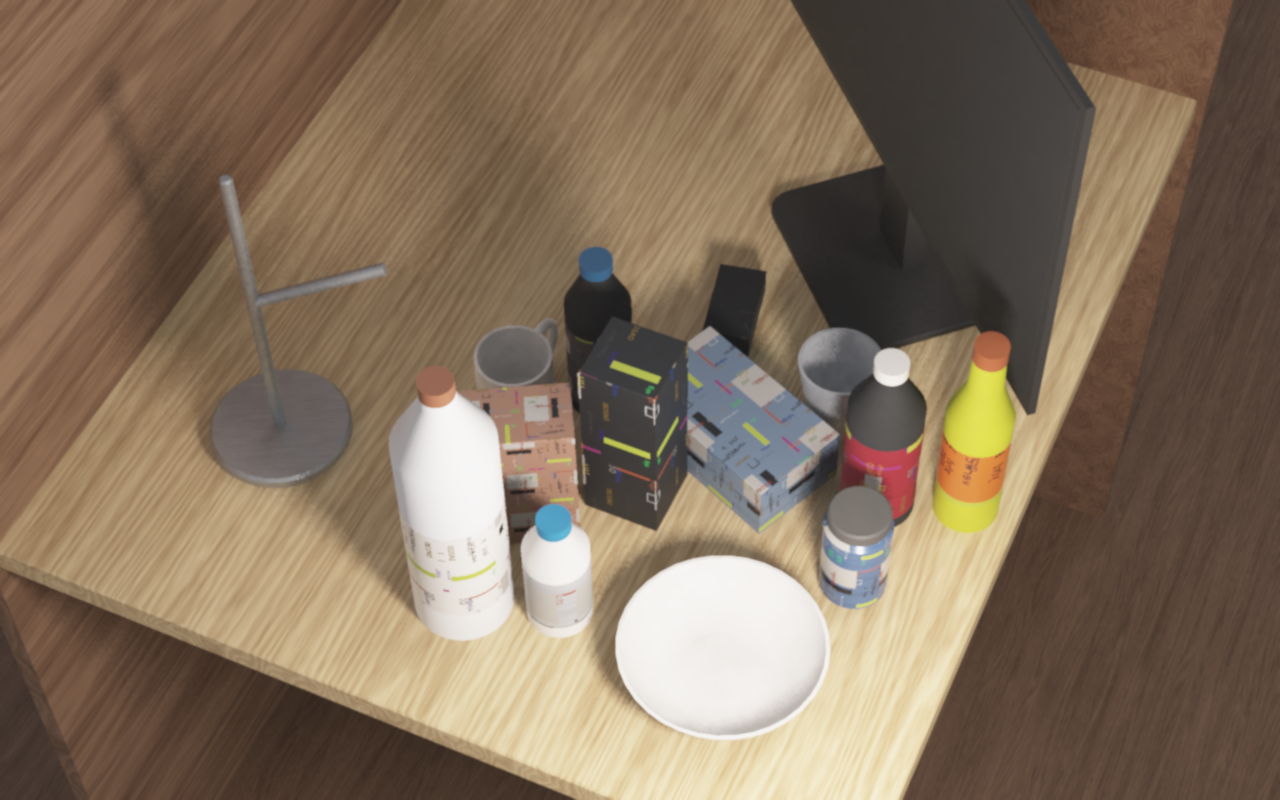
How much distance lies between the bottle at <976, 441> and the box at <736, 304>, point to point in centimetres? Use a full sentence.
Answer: The box at <736, 304> lies at a distance from the bottle at <976, 441> of about 33 centimeters.
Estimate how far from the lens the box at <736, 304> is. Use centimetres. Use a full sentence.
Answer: The distance between the lens and the box at <736, 304> is 223 centimeters.
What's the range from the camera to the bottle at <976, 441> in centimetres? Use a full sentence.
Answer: Relative to the camera, the bottle at <976, 441> sits at a depth of 199 centimeters.
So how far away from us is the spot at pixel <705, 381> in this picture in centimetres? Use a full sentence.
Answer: Looking through the camera, the spot at pixel <705, 381> is about 213 centimeters away.
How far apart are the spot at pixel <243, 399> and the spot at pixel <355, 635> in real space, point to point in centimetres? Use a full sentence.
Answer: The distance separating the spot at pixel <243, 399> and the spot at pixel <355, 635> is roughly 28 centimeters.
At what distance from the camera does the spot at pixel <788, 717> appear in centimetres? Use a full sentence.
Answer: The spot at pixel <788, 717> appears at a camera distance of 194 centimeters.
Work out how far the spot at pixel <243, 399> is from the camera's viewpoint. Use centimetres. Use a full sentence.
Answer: The camera is separated from the spot at pixel <243, 399> by 219 centimeters.
